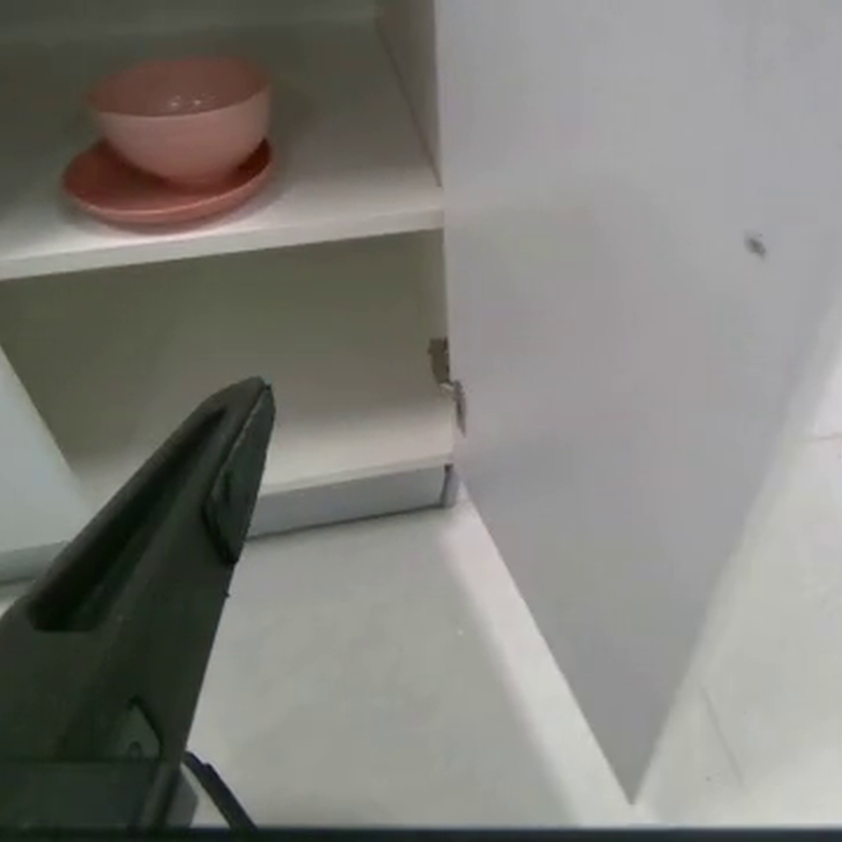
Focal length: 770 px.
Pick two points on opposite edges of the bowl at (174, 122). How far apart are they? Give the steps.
Actual span ≈ 12.6 cm
Endpoints: (98, 126), (268, 118)
Span in the image = √((268 − 98)² + (126 − 118)²) = 170 px
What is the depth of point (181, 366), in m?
0.900
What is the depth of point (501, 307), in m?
0.567
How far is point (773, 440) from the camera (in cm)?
31.0
